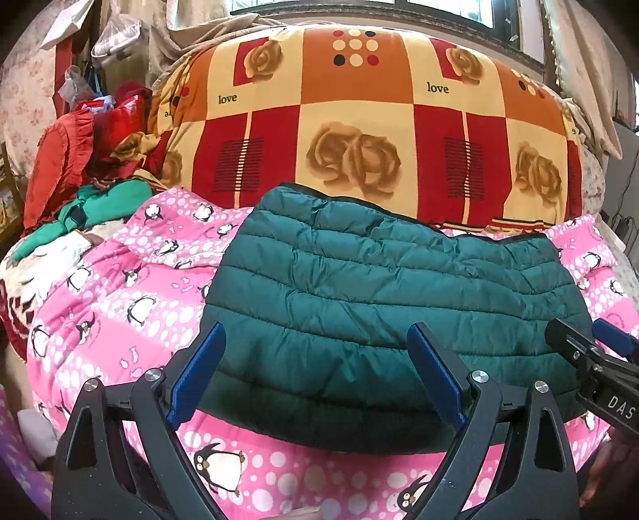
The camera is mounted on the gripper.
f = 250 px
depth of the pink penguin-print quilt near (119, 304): 0.281 m
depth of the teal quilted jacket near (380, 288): 0.198 m
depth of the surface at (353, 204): 0.274 m
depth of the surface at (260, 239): 0.236 m
